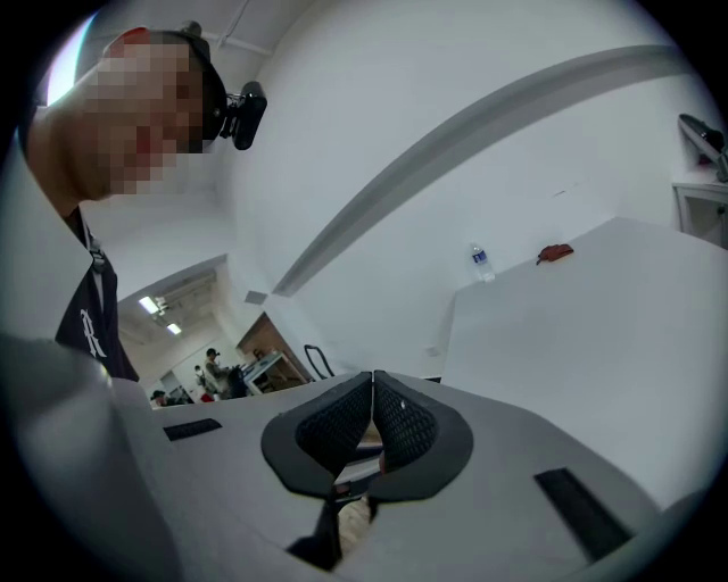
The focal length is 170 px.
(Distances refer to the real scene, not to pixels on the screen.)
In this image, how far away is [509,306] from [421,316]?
57.6cm

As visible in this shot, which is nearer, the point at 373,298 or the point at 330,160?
the point at 330,160

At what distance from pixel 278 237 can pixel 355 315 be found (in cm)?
81.8

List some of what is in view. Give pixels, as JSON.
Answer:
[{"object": "water bottle", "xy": [482, 263]}]

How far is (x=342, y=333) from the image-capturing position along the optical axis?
148.1 centimetres

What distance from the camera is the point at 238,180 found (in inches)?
44.36

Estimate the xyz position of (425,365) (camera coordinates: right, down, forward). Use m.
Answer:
(0.455, 0.597, 1.211)

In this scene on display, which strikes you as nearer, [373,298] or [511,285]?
[511,285]

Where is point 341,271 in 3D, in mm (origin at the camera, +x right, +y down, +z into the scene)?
(-169, -114, 1173)

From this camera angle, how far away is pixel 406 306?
105.7cm

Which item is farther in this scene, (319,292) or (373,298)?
(319,292)

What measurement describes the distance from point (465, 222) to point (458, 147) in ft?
1.114

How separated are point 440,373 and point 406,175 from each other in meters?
1.339

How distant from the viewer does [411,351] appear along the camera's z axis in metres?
1.214

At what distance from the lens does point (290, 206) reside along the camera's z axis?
3.162 feet

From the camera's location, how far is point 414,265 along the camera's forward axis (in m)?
0.917

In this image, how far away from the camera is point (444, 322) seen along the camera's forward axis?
0.985m

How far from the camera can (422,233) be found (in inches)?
32.41
